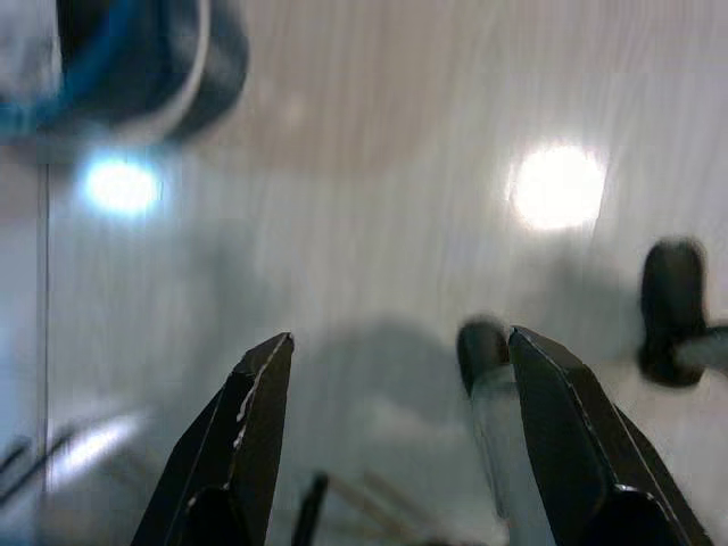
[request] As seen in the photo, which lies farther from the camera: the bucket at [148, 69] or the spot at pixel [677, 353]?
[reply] The spot at pixel [677, 353].
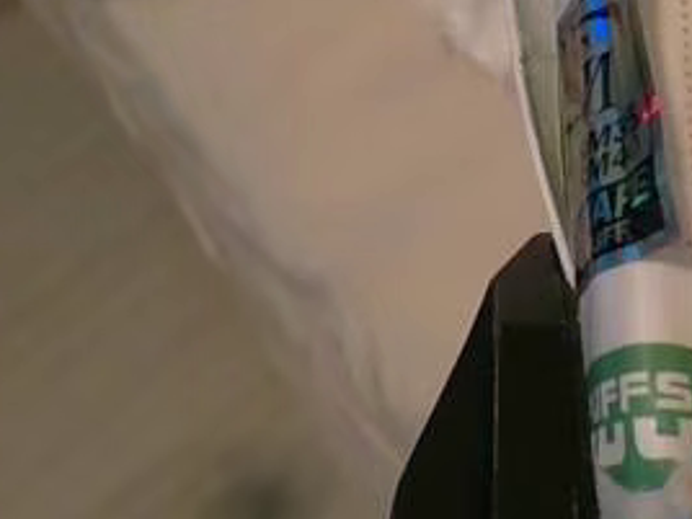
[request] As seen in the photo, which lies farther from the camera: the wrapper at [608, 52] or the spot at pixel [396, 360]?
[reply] The spot at pixel [396, 360].
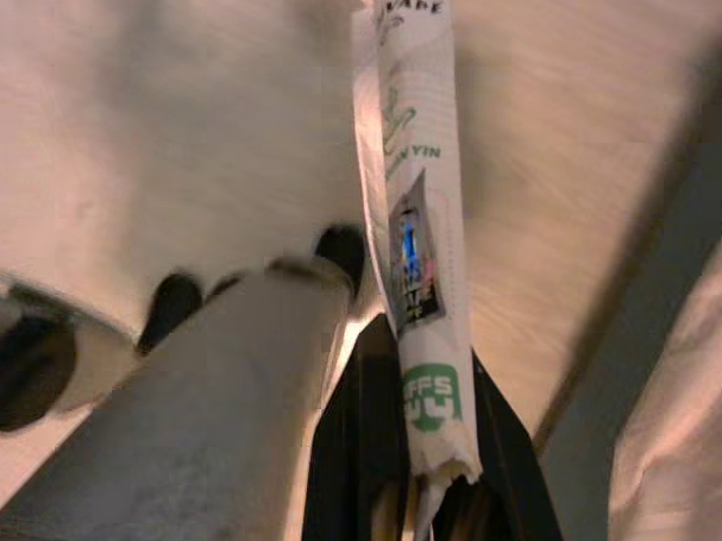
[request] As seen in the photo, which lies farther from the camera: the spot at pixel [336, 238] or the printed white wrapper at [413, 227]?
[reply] The spot at pixel [336, 238].
